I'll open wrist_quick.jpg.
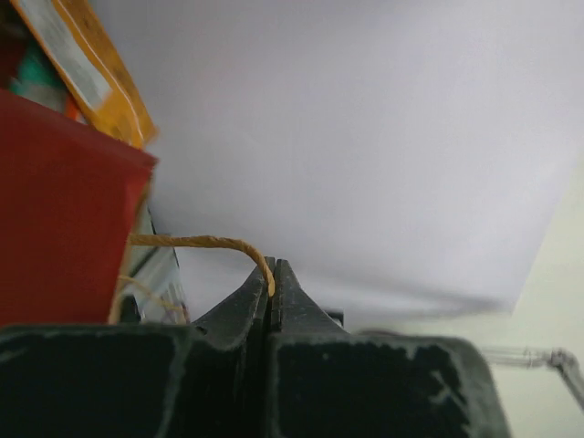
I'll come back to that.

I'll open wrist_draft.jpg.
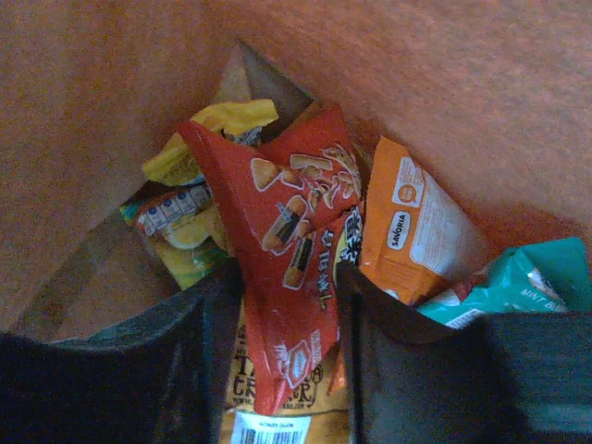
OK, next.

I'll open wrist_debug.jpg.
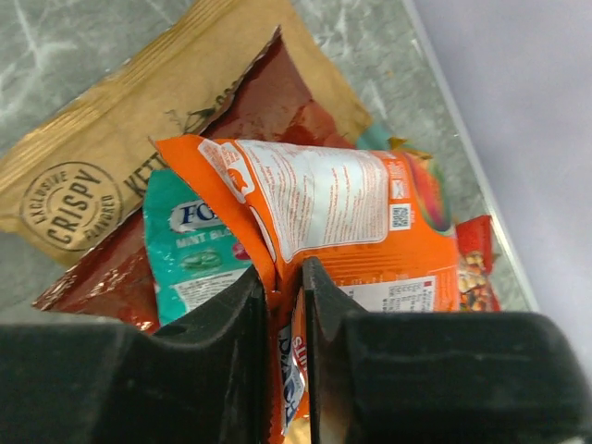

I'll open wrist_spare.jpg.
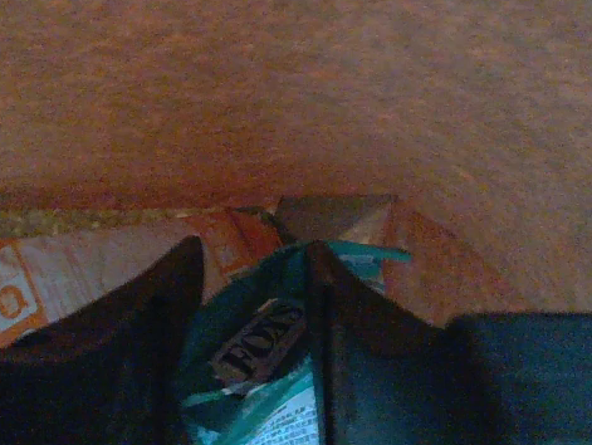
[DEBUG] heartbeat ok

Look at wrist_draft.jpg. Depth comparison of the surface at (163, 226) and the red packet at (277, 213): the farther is the surface at (163, 226).
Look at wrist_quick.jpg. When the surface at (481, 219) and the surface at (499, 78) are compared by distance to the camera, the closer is the surface at (499, 78).
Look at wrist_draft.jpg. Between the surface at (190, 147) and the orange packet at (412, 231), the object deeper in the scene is the orange packet at (412, 231).
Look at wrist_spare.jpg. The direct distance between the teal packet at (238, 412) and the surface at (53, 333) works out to 5.5 cm.
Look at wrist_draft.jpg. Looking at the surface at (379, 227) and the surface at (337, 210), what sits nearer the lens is the surface at (337, 210).
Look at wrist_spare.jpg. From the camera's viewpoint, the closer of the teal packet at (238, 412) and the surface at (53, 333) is the surface at (53, 333).
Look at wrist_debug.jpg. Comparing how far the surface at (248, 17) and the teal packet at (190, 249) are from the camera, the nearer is the teal packet at (190, 249).
